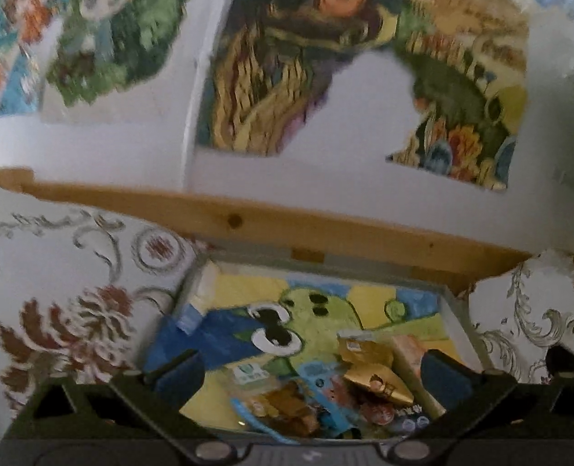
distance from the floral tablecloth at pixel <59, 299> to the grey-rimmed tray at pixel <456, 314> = 48.5 centimeters
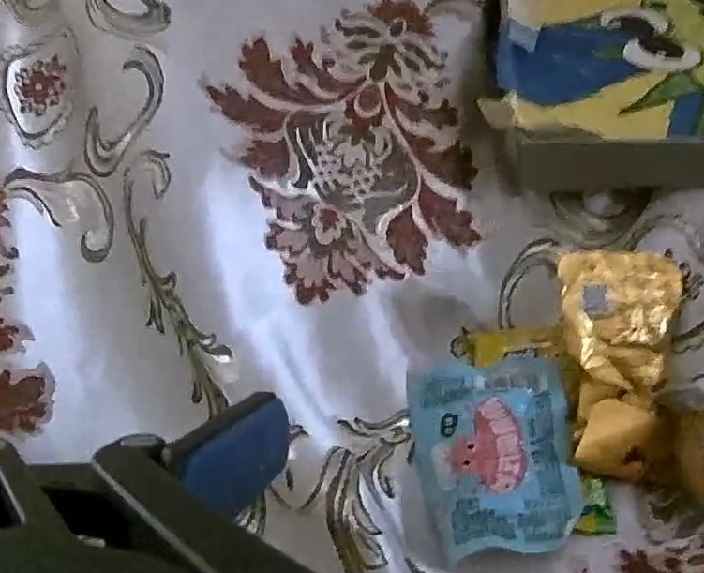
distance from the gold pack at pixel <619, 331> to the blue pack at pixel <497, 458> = 7.5 centimeters
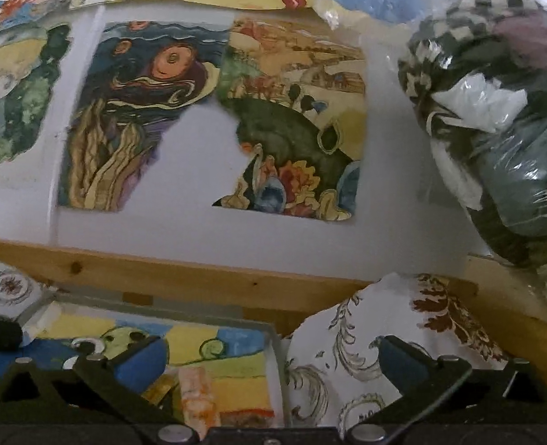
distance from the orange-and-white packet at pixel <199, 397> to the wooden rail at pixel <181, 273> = 21.7 centimeters
